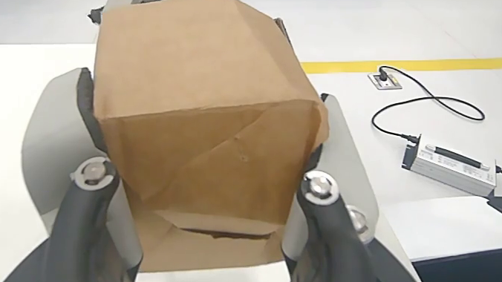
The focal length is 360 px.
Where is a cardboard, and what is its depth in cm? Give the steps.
Position in the image: (212, 116)
Endpoints: (105, 137), (326, 124)
Span in the image = sqrt((326 - 105)^2 + (137 - 124)^2) = 221 px
Physical span: about 6.3 cm
Depth = focal length * physical span / span in the image = 360 * 6.3 / 221 = 10.3 cm
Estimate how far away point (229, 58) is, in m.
0.113
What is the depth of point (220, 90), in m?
0.103
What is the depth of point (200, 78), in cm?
10.7
